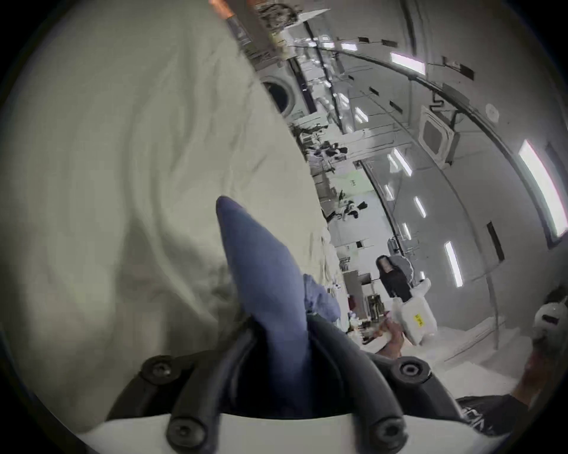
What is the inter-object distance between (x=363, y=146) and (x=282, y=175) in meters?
7.42

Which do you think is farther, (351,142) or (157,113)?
(351,142)

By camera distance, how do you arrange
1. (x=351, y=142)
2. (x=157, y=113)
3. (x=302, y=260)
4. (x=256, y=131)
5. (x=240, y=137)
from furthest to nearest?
1. (x=351, y=142)
2. (x=302, y=260)
3. (x=256, y=131)
4. (x=240, y=137)
5. (x=157, y=113)

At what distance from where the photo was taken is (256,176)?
0.966 ft

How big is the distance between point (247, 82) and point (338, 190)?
5.39 meters

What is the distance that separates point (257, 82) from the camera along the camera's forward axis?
0.48m

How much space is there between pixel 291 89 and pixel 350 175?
16.525 feet

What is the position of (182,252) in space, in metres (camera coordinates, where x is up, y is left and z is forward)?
(-0.021, 0.085, 0.124)

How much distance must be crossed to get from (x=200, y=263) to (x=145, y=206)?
71 mm

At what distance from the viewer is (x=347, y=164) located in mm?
6949

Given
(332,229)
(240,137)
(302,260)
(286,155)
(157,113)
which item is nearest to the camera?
(157,113)

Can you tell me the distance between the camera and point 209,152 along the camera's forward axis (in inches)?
6.95

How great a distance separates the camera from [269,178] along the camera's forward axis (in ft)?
1.16

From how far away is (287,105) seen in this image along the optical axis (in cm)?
125.1

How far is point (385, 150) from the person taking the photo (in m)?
6.22

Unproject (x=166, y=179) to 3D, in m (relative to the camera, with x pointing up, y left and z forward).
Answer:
(0.040, 0.098, 0.115)

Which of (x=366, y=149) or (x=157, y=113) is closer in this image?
(x=157, y=113)

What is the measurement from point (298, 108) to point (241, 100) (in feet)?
4.18

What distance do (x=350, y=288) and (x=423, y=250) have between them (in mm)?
5291

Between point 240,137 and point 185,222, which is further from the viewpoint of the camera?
point 240,137

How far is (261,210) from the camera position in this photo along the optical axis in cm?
28.2

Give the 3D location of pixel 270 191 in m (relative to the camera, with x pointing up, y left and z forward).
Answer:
(0.075, 0.028, 0.346)

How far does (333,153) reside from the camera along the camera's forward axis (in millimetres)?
4254
